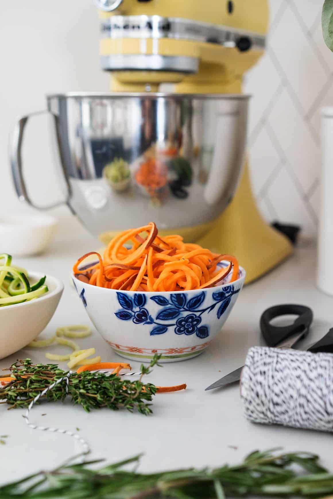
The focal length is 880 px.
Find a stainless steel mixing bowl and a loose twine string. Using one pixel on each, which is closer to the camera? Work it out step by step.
Stainless steel mixing bowl: at (145, 156), depth ≈ 88.4 cm
Loose twine string: at (60, 429), depth ≈ 61.9 cm
Comparison: 61.9 < 88.4
Answer: loose twine string
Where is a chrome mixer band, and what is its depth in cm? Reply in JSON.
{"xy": [178, 30], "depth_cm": 88.3}
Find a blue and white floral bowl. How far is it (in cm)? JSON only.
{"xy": [160, 317], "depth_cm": 68.9}
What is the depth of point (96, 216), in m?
0.93
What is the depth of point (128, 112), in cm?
87.0
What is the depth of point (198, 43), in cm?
90.4
